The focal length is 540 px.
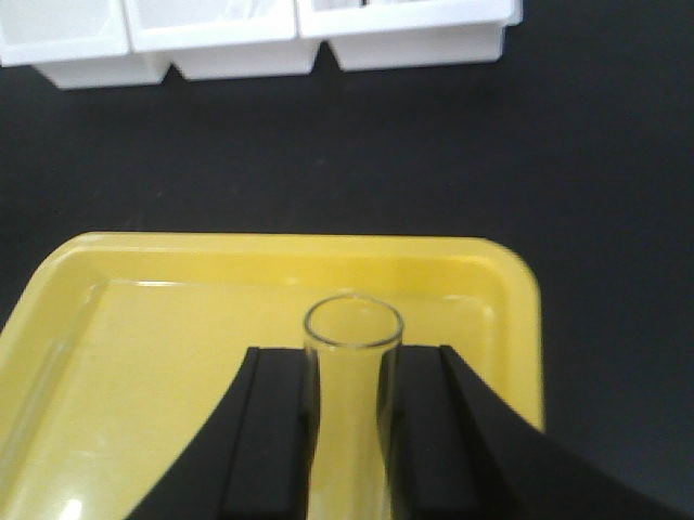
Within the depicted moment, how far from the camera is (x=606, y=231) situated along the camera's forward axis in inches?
12.20

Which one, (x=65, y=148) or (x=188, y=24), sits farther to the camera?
(x=65, y=148)

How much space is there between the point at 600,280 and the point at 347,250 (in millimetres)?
140

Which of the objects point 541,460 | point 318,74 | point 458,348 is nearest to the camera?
point 541,460

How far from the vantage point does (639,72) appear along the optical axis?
14.54 inches

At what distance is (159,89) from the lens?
529mm

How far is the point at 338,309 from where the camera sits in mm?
111

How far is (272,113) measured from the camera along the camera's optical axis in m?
0.459

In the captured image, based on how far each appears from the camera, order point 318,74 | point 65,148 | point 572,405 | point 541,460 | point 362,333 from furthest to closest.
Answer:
point 65,148 → point 318,74 → point 572,405 → point 362,333 → point 541,460

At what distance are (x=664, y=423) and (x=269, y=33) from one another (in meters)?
0.364

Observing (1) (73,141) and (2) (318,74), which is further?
(1) (73,141)

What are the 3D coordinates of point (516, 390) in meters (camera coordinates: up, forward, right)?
(-0.068, 0.245, 0.077)

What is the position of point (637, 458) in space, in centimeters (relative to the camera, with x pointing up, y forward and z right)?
(-9.8, 24.4, 13.1)

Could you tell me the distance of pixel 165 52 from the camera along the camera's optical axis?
0.496 m

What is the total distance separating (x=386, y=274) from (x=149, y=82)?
361mm

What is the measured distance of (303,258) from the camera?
12.82 inches

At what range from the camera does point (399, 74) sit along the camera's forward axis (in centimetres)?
43.8

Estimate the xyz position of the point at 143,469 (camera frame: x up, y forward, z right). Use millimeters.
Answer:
(-132, 312, -117)

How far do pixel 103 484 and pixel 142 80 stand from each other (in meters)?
0.380

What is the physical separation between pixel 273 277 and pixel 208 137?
0.180 m

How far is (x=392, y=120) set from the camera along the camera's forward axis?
41.2cm

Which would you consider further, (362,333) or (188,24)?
(188,24)

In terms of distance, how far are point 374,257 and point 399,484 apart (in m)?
0.225
